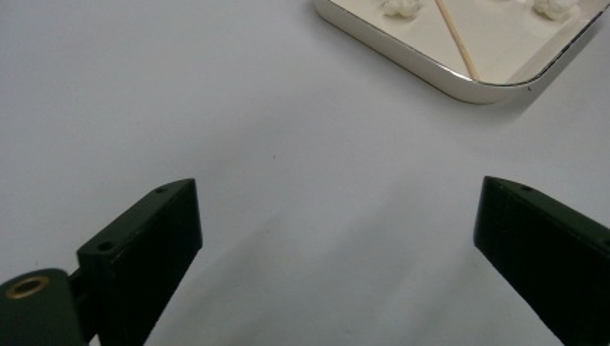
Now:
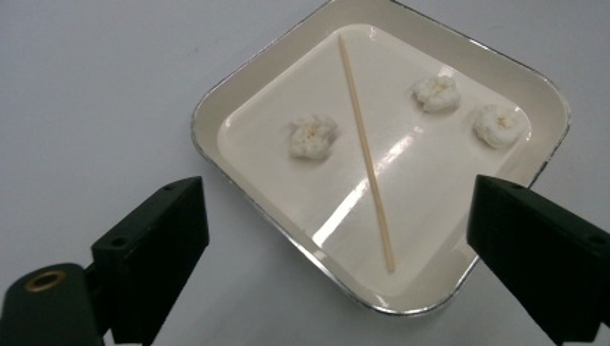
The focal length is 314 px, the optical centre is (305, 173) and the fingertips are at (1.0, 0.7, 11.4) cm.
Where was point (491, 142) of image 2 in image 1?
[550, 11]
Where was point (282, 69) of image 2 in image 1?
out of view
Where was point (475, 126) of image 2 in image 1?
[536, 2]
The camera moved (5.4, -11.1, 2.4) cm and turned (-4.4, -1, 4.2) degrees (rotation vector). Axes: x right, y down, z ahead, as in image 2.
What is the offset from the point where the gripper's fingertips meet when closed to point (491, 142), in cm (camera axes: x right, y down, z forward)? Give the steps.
In image 1: (550, 11)
Lens distortion: small
Corrected for the turn = (550, 11) rotated by (4.4, 1, -4.2) degrees = (557, -43)
Shift in y = -43 − 142 = -185 px
Pixels from centre = -43 − 173 = -216 px
Depth = (focal length × move down − pixels from centre × move ahead) ÷ shift = (314 × (-11.1) − (-216) × 2.4) ÷ (-185) = (-3485.4 − (-518.4)) ÷ (-185) = -2967 ÷ (-185) = 16.0 cm
Right of the camera = (x − centre x) × depth ÷ focal length = (491 − 305) × 16.0 ÷ 314 = 9.5 cm
Down from the camera = (y − centre y) × depth ÷ focal length = (142 − 173) × 16.0 ÷ 314 = -1.6 cm
From the fingertips = (right, down, depth) − fingertips = (9.5, -1.6, 16.0) − (1.0, 0.7, 11.4) = (8.5, -2.3, 4.6) cm
Between the fingers? no
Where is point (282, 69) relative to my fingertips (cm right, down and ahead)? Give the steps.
In image 1: out of view, so can't triangulate
Depth ≈ 19.3 cm
Right of the camera = (x − centre x) × depth ÷ focal length = (282 − 305) × 19.3 ÷ 314 = -1.4 cm
Down from the camera = (y − centre y) × depth ÷ focal length = (69 − 173) × 19.3 ÷ 314 = -6.4 cm
From the fingertips = (right, down, depth) − fingertips = (-1.4, -6.4, 19.3) − (1.0, 0.7, 11.4) = (-2.4, -7.1, 7.9) cm
Between the fingers? no
